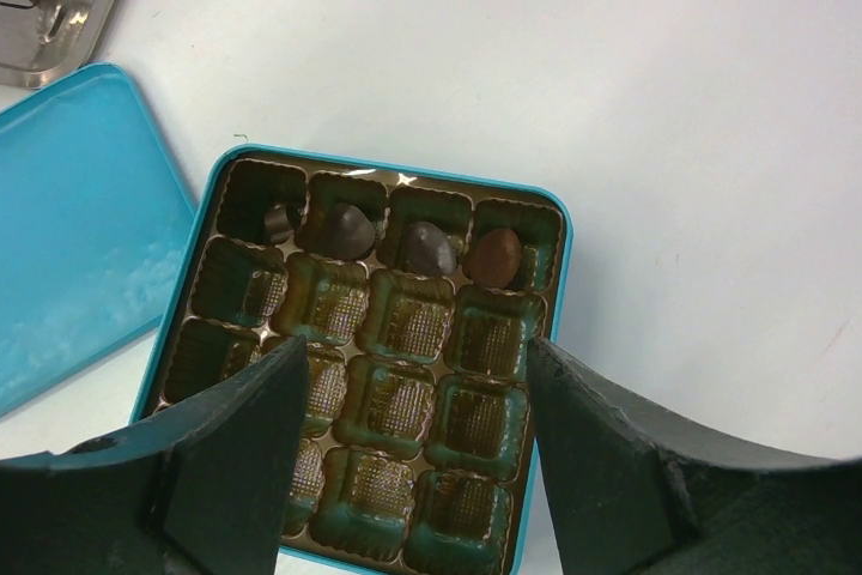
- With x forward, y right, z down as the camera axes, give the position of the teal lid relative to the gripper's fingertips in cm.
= (18.0, -23.3, -6.8)
